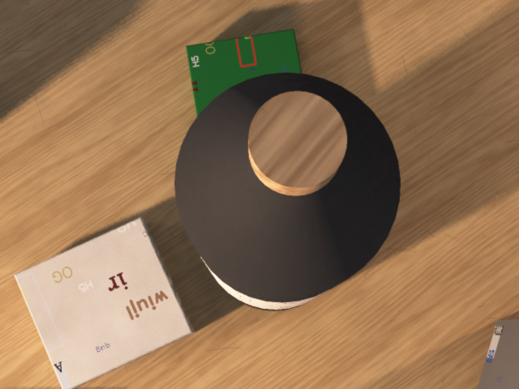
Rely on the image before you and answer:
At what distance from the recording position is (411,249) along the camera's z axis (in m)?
0.583

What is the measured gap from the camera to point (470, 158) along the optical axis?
1.944ft

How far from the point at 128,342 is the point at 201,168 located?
0.796 feet

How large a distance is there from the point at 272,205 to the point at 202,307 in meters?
0.286

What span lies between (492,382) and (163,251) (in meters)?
0.217

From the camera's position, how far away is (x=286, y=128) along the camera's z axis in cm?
27.6

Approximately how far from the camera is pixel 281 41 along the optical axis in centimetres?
57.4

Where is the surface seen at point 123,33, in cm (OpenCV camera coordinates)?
(-9.0, -10.7, 60.3)

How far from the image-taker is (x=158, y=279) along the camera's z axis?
0.552 meters

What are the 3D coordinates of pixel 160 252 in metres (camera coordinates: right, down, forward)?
(-0.064, 0.037, 0.581)

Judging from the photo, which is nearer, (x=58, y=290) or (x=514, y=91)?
(x=58, y=290)

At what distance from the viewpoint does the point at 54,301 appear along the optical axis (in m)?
0.549

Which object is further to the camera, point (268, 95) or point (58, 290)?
point (58, 290)

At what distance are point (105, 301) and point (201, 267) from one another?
2.62 inches

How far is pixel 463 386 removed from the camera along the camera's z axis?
57.0cm

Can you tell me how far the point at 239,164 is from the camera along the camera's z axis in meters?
0.305

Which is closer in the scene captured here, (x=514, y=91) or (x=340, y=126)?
(x=340, y=126)
